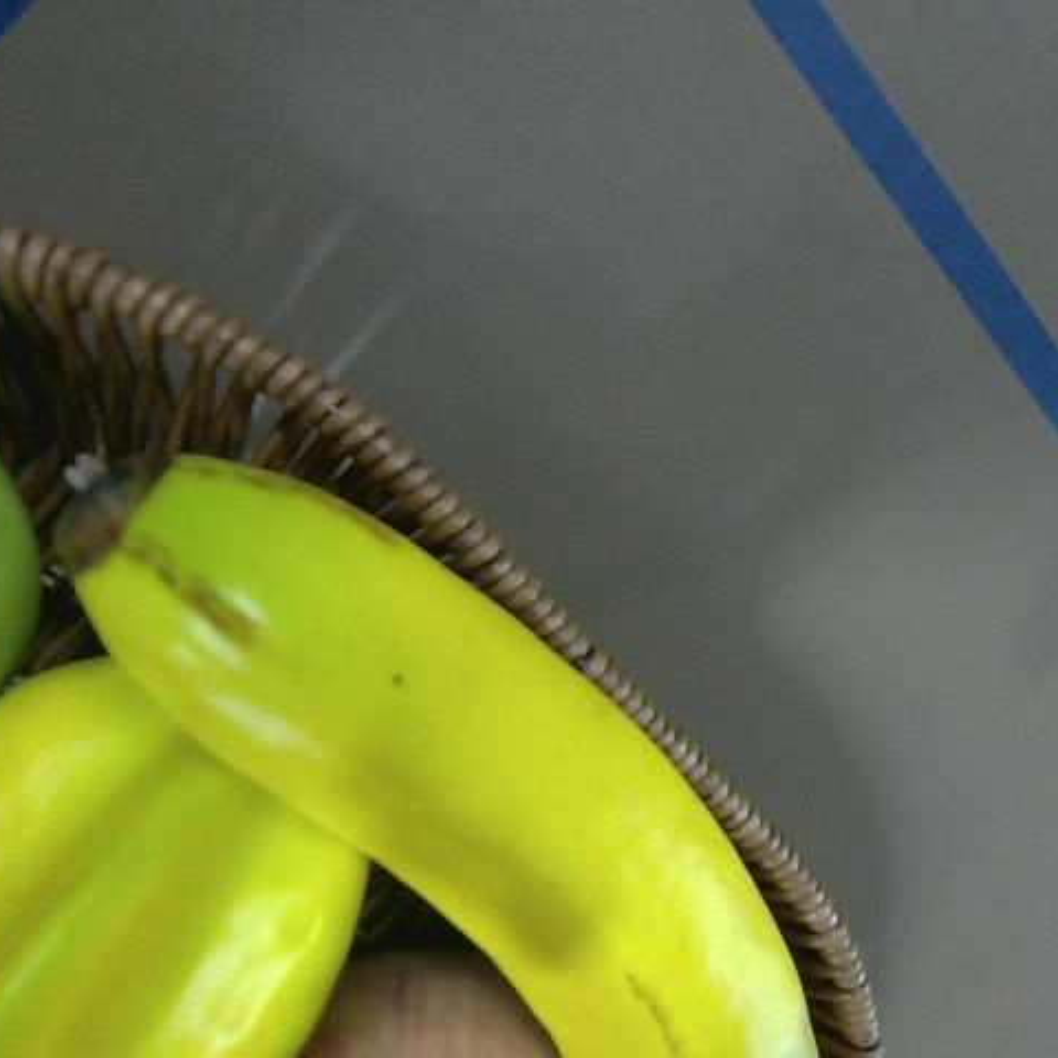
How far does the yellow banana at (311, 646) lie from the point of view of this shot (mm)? approximately 120mm
